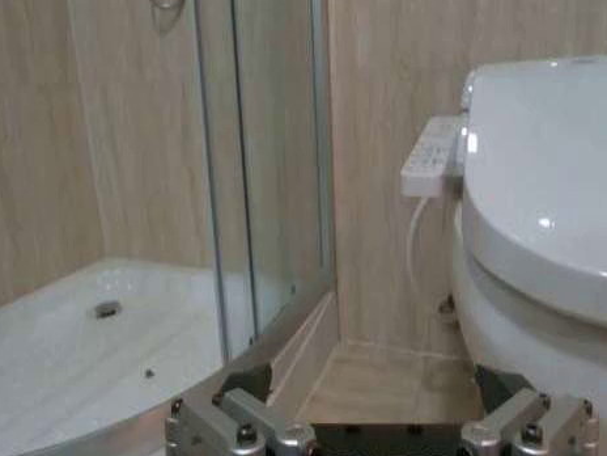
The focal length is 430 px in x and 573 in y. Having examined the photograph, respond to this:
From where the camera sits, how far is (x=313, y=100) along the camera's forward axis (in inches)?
45.80

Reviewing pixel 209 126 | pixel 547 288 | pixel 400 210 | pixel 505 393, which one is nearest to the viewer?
pixel 505 393

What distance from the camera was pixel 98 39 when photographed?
1.413m

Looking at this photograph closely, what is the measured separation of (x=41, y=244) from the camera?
4.507 ft

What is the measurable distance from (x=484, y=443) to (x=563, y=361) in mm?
349

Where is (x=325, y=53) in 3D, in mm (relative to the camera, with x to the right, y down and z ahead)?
(60, -346, 1127)

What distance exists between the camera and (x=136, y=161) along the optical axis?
57.10 inches

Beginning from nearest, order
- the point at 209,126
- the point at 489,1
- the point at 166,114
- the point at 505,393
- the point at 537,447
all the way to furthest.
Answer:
the point at 537,447, the point at 505,393, the point at 209,126, the point at 489,1, the point at 166,114

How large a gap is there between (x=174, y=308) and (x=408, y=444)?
4.168ft

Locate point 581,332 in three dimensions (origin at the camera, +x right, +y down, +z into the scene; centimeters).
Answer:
(27.3, 7.7, 38.8)

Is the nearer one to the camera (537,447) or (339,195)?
(537,447)

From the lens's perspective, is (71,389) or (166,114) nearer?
(71,389)

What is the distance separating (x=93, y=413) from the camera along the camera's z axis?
3.147 ft

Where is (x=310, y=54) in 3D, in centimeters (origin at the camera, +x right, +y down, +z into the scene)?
(2.3, -34.7, 114.1)

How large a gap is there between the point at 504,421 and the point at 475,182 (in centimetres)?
43.7

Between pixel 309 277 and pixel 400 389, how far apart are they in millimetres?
335

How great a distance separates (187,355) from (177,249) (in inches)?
16.41

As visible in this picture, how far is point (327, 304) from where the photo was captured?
1.222 metres

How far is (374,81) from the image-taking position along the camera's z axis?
1105 millimetres

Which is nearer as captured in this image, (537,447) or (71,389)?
(537,447)

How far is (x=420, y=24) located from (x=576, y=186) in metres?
0.660

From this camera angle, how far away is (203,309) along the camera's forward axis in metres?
1.304

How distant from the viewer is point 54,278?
4.645 feet
